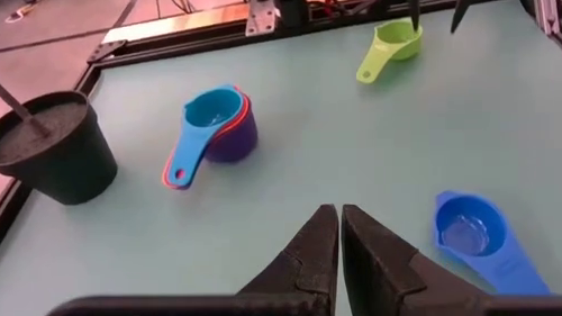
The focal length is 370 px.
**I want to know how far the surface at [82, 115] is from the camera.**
around 41.1 centimeters

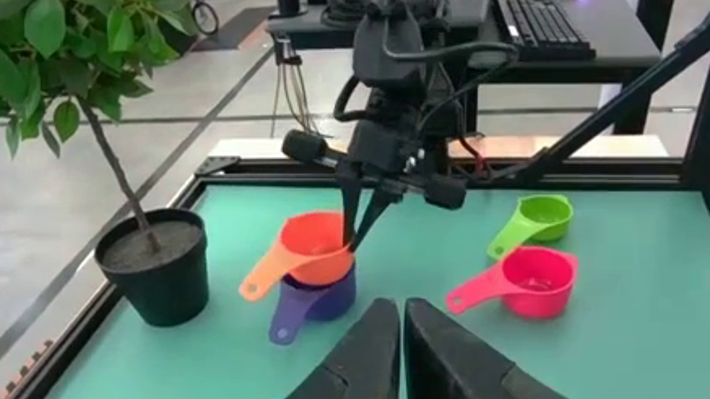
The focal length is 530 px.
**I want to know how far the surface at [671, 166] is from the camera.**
around 75.1 centimeters

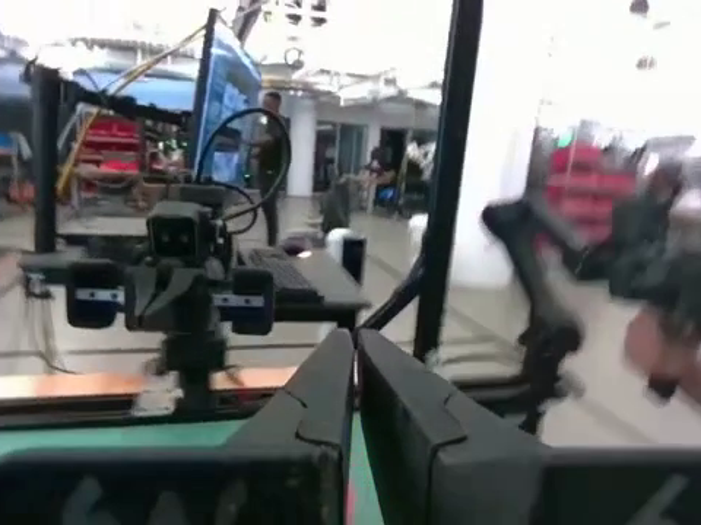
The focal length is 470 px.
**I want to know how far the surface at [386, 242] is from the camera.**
around 477.9 centimeters

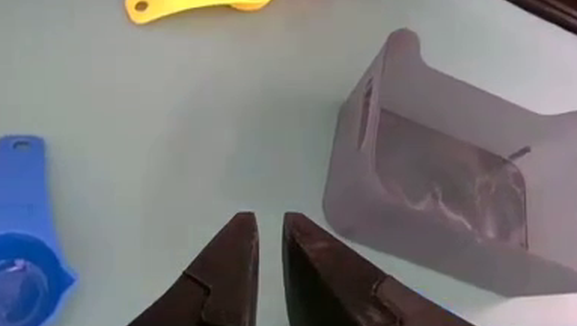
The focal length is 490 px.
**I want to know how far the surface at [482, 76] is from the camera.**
around 48.0 centimeters

